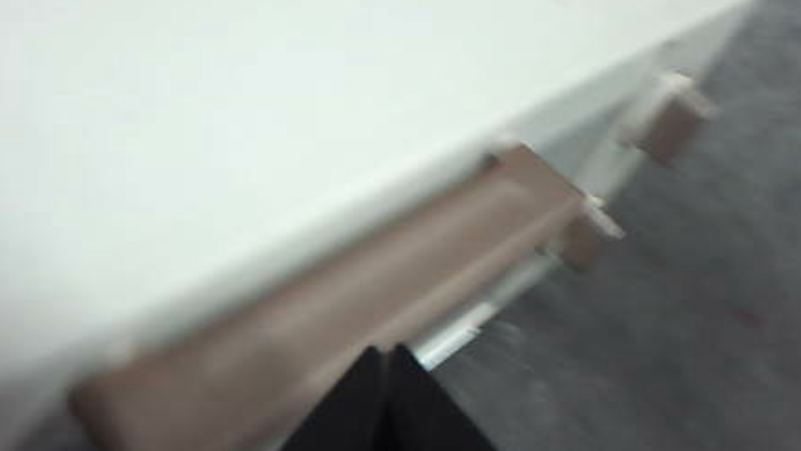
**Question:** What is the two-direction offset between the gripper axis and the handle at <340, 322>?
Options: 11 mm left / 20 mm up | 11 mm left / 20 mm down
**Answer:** 11 mm left / 20 mm down

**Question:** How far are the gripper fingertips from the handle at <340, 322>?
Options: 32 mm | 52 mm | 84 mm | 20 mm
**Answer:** 52 mm

